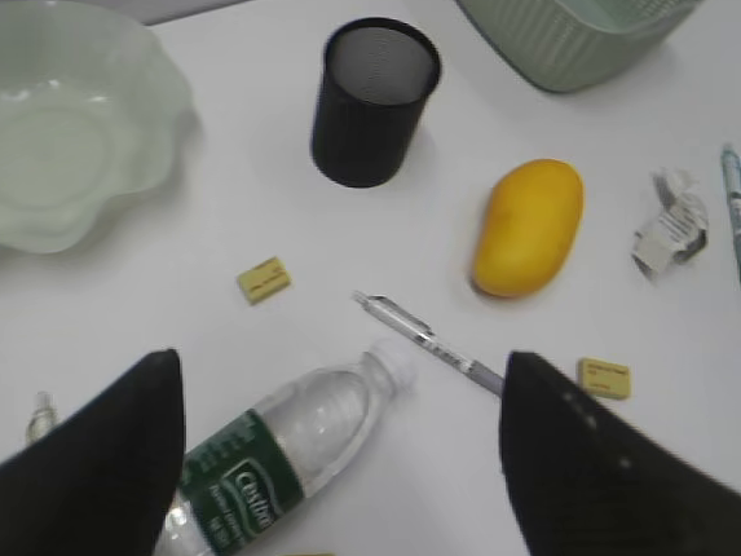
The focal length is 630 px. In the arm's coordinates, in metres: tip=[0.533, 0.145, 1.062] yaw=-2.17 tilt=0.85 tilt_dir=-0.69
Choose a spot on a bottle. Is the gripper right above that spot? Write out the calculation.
Bottle: pixel (290, 457)
Spot straight below the gripper: (281, 500)
Gap right in the image ≈ 0.003 m
Gap up in the image ≈ 0.022 m
Image right, in the arm's axes = (cos(yaw), sin(yaw)) = (cos(-2.17), sin(-2.17)) = (-0.564, -0.826)
Image up, in the arm's axes = (-sin(yaw), cos(yaw)) = (0.826, -0.564)
Move = gap right × image right + gap up × image up = 0.003 × (-0.564, -0.826) + 0.022 × (0.826, -0.564) = (0.016, -0.015) m
Goal = tip + move = (0.533, 0.145) + (0.016, -0.015) = (0.549, 0.130) m
Distance to move = √(0.016² + (-0.015)²) = 0.022 m
Lined up (within 0.02 m)? 0.022 ≥ 0.02, so no
